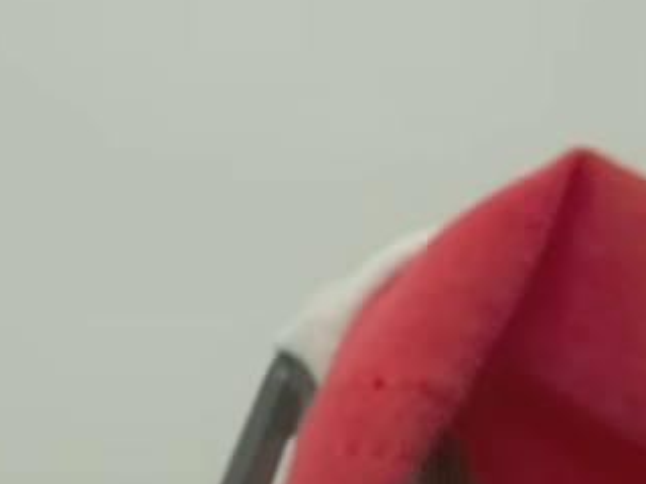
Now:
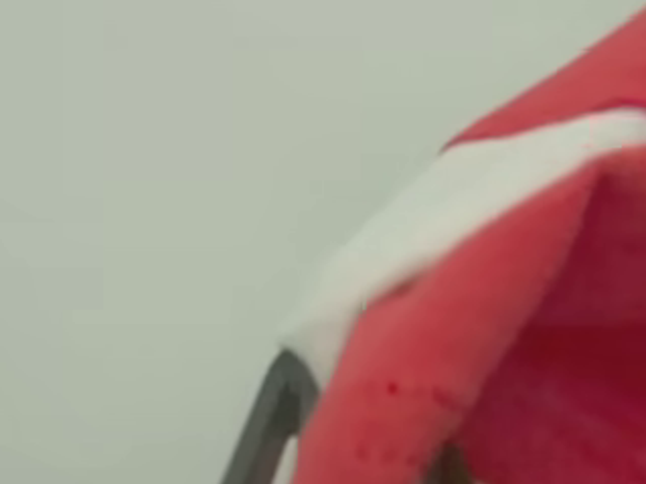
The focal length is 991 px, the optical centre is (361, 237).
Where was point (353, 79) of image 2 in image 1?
[452, 179]
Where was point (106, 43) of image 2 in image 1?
[173, 212]
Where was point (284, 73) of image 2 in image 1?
[375, 193]
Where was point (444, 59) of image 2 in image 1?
[546, 131]
